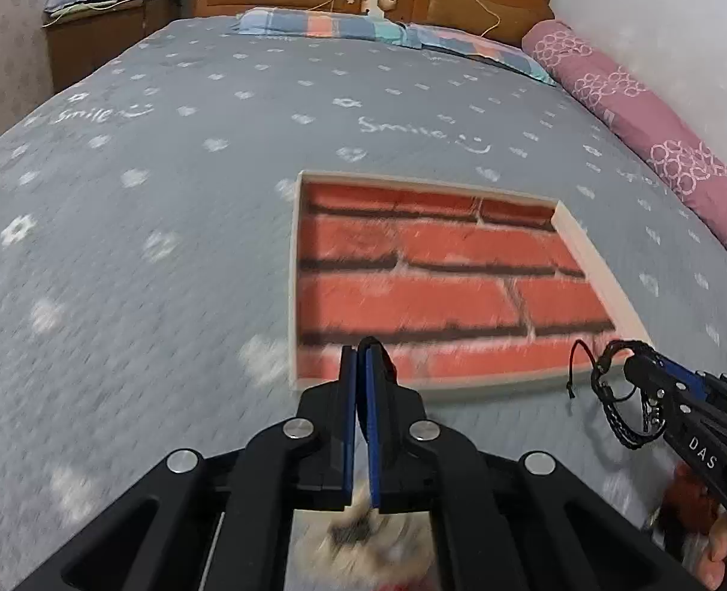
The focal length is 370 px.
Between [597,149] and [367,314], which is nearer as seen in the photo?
[367,314]

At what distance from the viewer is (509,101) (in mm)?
855

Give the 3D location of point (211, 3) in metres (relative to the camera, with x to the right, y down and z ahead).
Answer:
(-0.690, -1.299, 1.178)

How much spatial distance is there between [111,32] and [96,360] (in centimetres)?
165.4

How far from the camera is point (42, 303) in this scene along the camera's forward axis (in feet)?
0.77

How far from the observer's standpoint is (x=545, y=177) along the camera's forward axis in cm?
54.7

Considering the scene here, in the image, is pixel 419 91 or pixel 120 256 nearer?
pixel 120 256

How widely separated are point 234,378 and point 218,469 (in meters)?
0.18

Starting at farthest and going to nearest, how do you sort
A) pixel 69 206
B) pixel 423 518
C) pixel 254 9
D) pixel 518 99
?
1. pixel 254 9
2. pixel 518 99
3. pixel 69 206
4. pixel 423 518

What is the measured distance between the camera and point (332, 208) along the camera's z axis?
38.2 cm

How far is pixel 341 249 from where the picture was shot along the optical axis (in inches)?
13.50

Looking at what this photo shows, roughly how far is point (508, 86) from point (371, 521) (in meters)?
1.22

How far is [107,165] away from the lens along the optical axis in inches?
14.97

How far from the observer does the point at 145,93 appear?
1.813 feet

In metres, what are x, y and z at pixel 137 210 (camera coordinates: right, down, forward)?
(-0.240, -0.085, 0.334)

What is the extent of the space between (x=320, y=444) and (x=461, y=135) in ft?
2.08

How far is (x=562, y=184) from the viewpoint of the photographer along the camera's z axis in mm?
546
